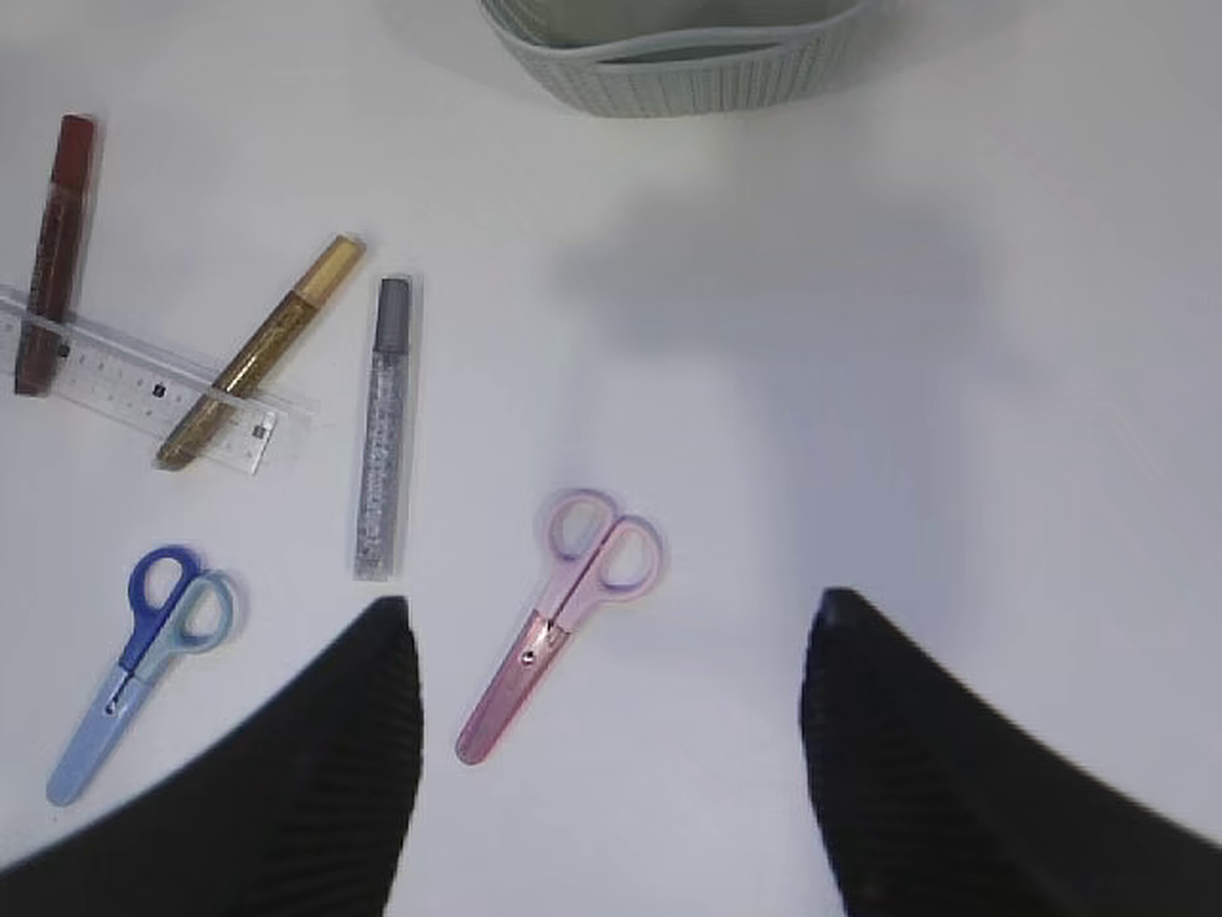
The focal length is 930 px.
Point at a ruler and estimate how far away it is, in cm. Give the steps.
Position in the image: (111, 373)
Endpoints: (114, 419), (146, 343)
Apparent size = √((146 - 114)² + (419 - 343)²) = 82 px
True size ≈ 3.7 cm
Depth = focal length × true size / apparent size = 930 × 3.7 / 82 = 42.0 cm
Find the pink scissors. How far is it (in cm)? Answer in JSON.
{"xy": [579, 583], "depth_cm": 38.8}
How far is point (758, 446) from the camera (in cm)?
38.7
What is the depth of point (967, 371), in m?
0.378
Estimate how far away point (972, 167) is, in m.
0.384
